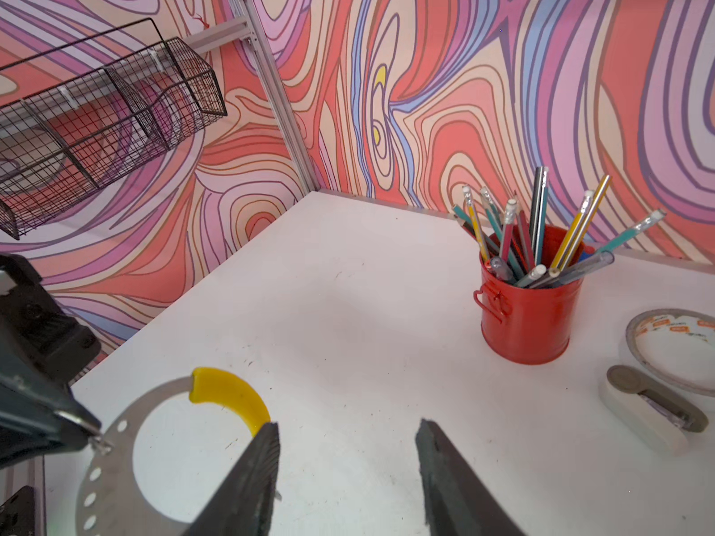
Is the fingertip distance to the tape roll near (698, 353) shorter than 70 cm?
=> yes
